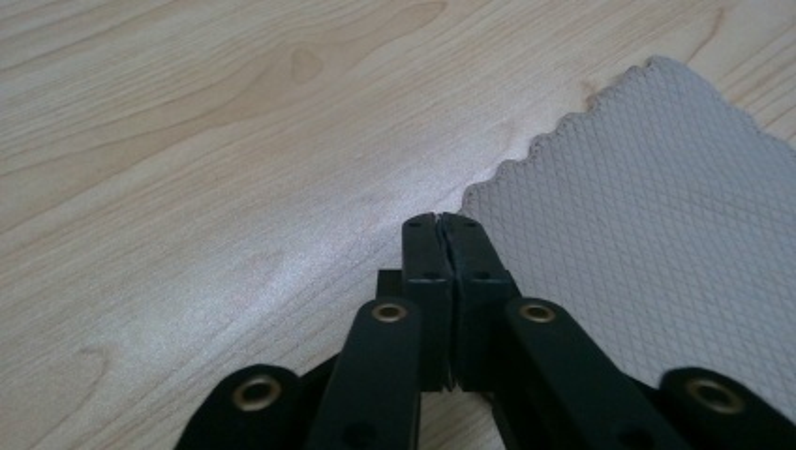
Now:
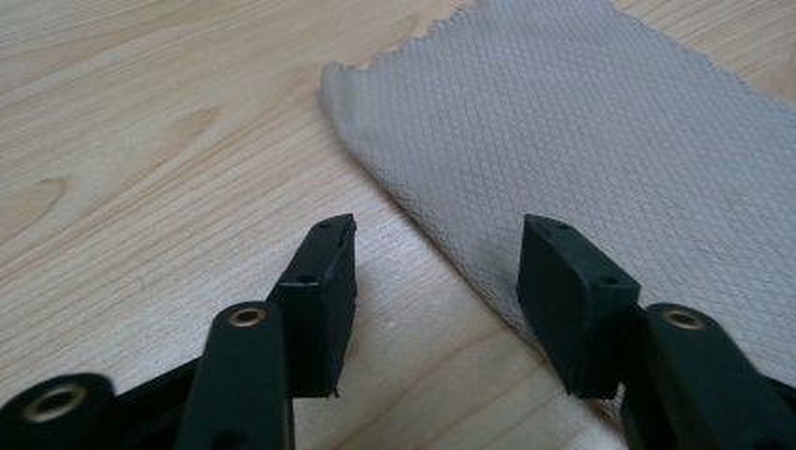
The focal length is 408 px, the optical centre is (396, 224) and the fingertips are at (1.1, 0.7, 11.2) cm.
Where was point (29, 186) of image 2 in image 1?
[66, 357]
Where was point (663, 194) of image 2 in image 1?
out of view
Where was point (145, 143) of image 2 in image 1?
[195, 299]
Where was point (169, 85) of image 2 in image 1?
[222, 215]
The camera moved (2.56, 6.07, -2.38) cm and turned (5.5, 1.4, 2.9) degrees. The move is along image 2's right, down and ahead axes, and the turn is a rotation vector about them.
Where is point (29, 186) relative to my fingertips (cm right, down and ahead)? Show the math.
Same point in image 1: (66, 357)
Lens distortion: small
Corrected for the turn = (66, 357) rotated by (-5.5, -1.4, -2.9) degrees = (44, 423)
Shift in y = 423 − 186 = 237 px
Pixels from centre = 423 − 224 = 199 px
Depth = (focal length × move down − pixels from centre × move ahead) / shift = (408 × 6.07 − 199 × (-2.38)) / 237 = (2476.56 − (-473.62)) / 237 = 2950.18 / 237 = 12.4 cm
Right of the camera ≈ -11.3 cm
Down from the camera ≈ -1.2 cm
From the fingertips = (right, down, depth) − fingertips = (-11.3, -1.2, 12.4) − (1.1, 0.7, 11.2) = (-12.4, -1.9, 1.2) cm
If I closed now, would that point be between the fingertips? no
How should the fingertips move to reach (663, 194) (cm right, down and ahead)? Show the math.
Same point in image 1: out of view, so can't triangulate
Depth by eye ≈ 12.2 cm
Right of the camera = (x − centre x) × depth / focal length = (663 − 396) × 12.2 / 408 = 8.0 cm
Down from the camera = (y − centre y) × depth / focal length = (194 − 224) × 12.2 / 408 = -0.9 cm
From the fingertips = (right, down, depth) − fingertips = (8.0, -0.9, 12.2) − (1.1, 0.7, 11.2) = (6.9, -1.6, 1.0) cm
If I closed now, would that point be between the fingertips? no
